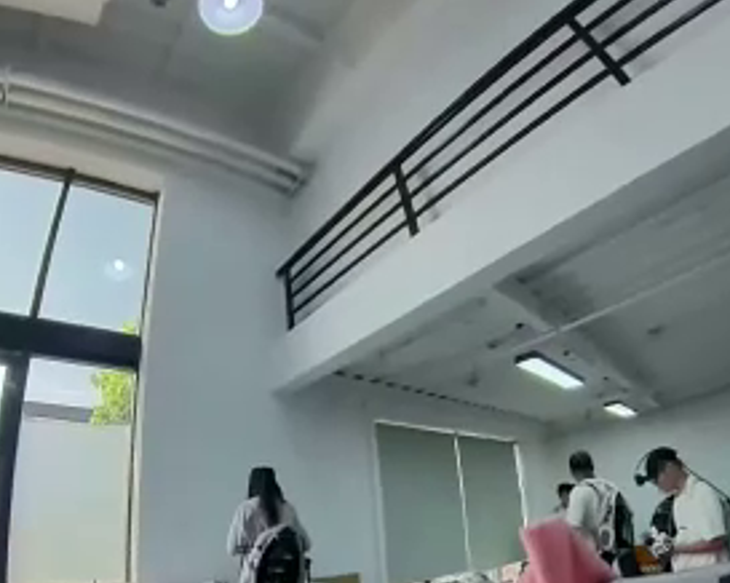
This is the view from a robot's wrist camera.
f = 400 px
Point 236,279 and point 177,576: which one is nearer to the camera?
That would be point 177,576.

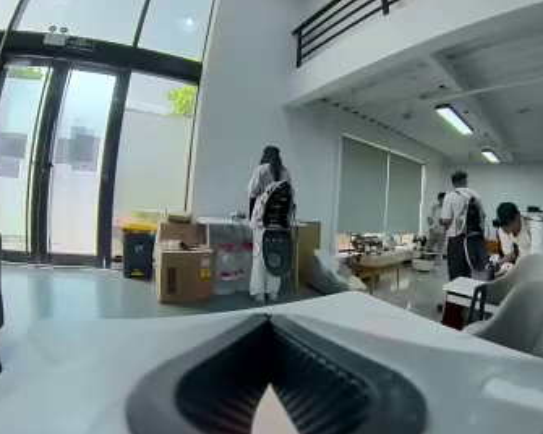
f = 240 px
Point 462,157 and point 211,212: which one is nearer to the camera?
That would be point 211,212.

